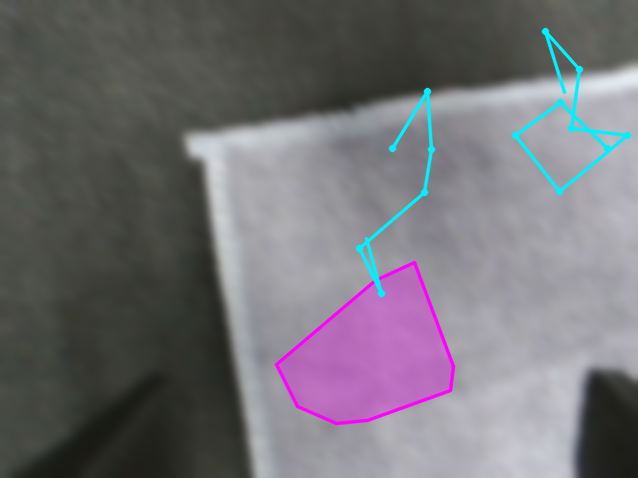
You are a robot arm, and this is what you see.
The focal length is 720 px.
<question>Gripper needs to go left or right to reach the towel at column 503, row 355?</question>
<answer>right</answer>
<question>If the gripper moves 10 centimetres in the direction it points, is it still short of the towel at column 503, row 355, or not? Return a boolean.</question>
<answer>false</answer>
